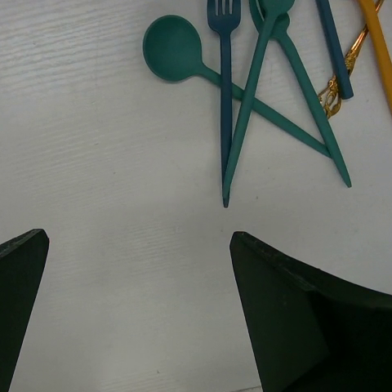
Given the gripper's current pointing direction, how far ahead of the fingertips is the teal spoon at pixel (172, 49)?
5.6in.
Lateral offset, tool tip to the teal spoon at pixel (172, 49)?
Right 0.8in.
